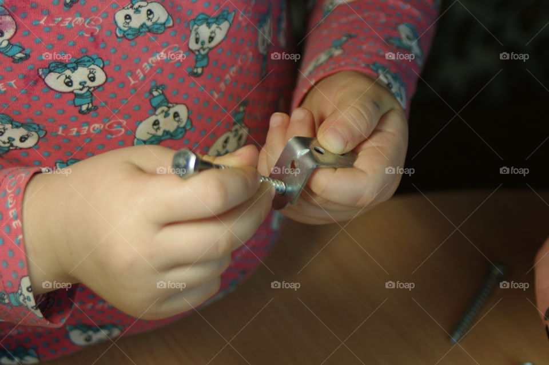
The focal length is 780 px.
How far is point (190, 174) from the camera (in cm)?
26.6
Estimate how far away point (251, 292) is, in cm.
38.4
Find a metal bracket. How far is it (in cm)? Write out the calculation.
Pixel: (303, 166)
Endpoints: (273, 199), (351, 151)
Apparent span = √((351 − 273)² + (199 − 151)²) = 92 px
True span ≈ 3.8 cm
Depth = focal length × true span ÷ apparent span = 780 × 3.8 ÷ 92 = 32.2 cm
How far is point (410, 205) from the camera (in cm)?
43.1
